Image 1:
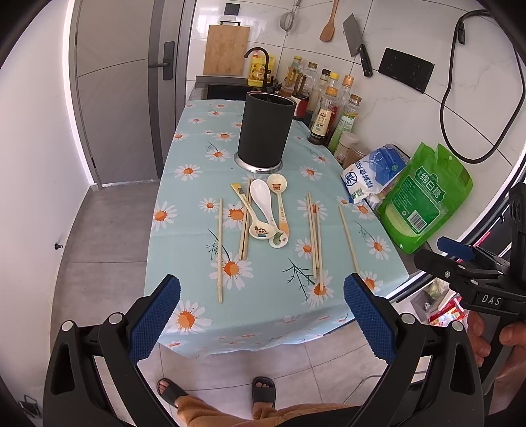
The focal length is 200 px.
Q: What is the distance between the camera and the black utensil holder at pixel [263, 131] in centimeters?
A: 38.2 centimetres.
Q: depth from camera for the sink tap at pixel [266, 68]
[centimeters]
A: 96.0 centimetres.
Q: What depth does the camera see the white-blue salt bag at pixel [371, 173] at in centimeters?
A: 43.7 centimetres.
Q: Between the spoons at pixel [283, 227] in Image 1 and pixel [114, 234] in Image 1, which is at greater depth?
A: Pixel [114, 234] in Image 1.
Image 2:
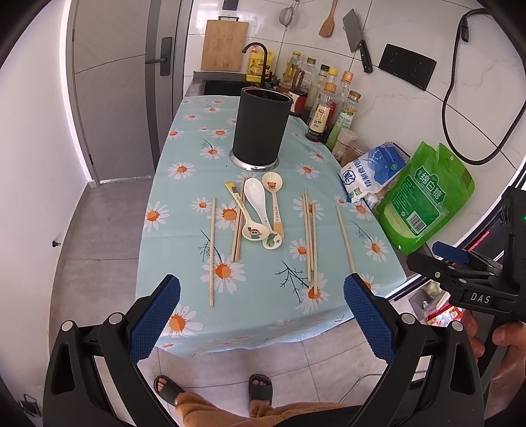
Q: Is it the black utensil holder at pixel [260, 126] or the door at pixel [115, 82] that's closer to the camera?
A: The black utensil holder.
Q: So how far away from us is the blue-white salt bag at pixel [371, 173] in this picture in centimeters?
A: 42.4 centimetres.
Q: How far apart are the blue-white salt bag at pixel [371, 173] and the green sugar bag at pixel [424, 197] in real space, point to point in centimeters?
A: 14.7 centimetres.
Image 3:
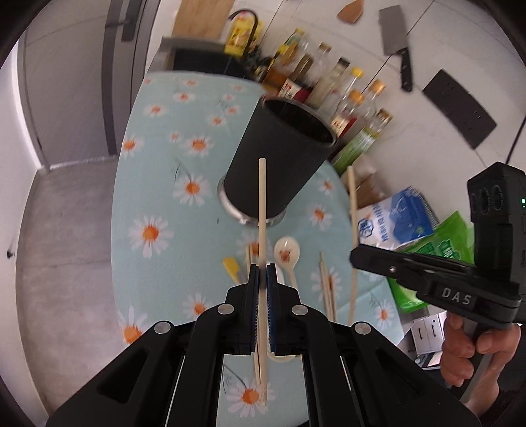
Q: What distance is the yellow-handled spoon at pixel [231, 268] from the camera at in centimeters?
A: 25.4 centimetres.
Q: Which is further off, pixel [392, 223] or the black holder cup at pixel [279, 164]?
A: Pixel [392, 223].
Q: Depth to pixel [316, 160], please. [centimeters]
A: 21.2 centimetres.
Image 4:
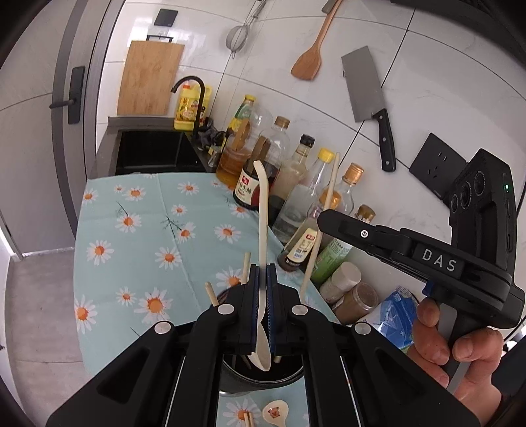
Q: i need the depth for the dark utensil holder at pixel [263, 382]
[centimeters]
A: 11.9 centimetres.
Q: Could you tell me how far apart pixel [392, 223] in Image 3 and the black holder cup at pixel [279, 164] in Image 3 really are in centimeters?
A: 29.5 centimetres.
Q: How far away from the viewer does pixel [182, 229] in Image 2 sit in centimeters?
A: 30.6 centimetres.
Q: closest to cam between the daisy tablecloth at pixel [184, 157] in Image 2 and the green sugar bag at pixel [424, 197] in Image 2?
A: The green sugar bag.
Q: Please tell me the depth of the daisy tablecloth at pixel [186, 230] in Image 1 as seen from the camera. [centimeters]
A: 31.1 centimetres.
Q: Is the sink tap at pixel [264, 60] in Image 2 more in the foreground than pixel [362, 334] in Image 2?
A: Yep.
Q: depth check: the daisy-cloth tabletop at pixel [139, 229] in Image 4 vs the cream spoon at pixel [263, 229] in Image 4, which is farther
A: The daisy-cloth tabletop.
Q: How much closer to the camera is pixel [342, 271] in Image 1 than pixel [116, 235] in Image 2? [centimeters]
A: 85.3 centimetres.
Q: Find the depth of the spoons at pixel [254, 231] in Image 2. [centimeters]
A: 32.8 centimetres.
